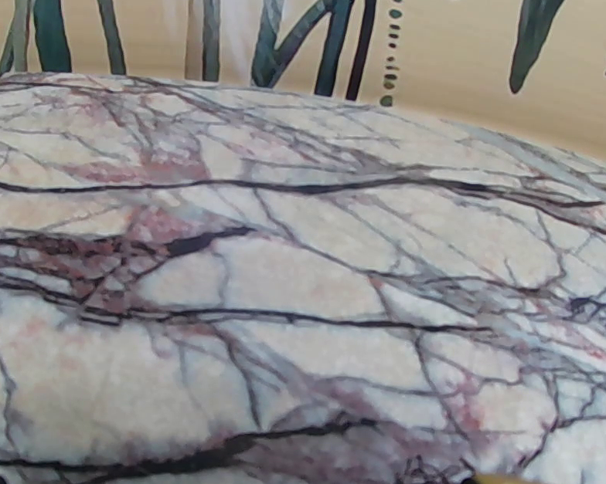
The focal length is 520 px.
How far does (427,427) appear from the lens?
0.212m

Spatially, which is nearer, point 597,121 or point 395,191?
point 395,191

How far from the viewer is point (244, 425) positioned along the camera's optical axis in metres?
0.197

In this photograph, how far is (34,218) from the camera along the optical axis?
0.845 feet

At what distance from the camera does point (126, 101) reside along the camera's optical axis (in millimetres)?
362

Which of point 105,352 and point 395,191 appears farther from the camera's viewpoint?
point 395,191

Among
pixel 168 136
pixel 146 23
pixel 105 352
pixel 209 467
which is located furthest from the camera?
pixel 146 23

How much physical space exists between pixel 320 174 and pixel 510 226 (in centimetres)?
13.7

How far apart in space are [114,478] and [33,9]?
384 millimetres

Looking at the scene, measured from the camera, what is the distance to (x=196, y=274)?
25.1 centimetres

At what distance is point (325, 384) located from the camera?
0.717 feet

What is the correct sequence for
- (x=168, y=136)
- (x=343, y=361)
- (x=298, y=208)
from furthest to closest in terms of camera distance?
(x=168, y=136) → (x=298, y=208) → (x=343, y=361)

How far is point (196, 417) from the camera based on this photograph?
0.642ft

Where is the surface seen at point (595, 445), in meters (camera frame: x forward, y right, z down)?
(0.215, 0.156, 0.102)

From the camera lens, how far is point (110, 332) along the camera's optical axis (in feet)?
0.708

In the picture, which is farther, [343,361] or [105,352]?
[343,361]

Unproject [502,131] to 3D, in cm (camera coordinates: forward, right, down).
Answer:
(44.4, 18.7, -10.2)

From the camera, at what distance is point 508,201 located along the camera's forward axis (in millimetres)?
358

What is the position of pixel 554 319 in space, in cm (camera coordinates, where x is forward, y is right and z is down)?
(27.6, 15.1, 4.4)

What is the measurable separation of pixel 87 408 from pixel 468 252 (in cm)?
23.0

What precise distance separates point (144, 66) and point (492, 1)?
1.011ft

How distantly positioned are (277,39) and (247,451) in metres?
0.330

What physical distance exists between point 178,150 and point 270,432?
198 millimetres
